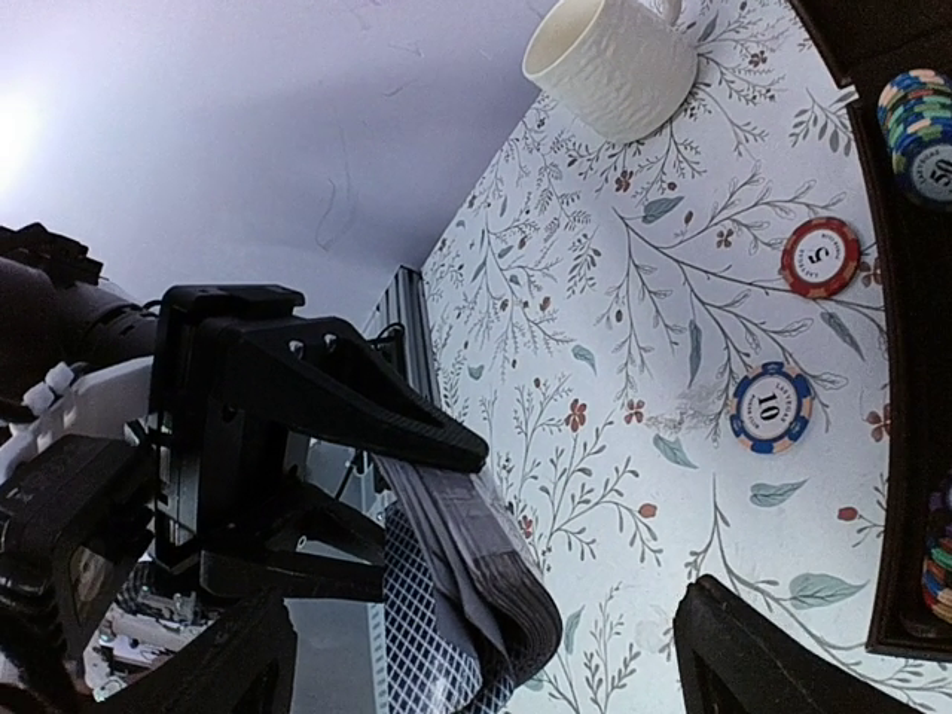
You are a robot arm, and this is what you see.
(1) How far in front of the end effector tip, along its axis, is the red chip at [821, 252] in inches? Just the number.
Solution: 4.8
(2) Left/right offset of the red chip at [821, 252] with respect to the end effector in inches? Just the number. Use signs: + is right.
Solution: +5.9
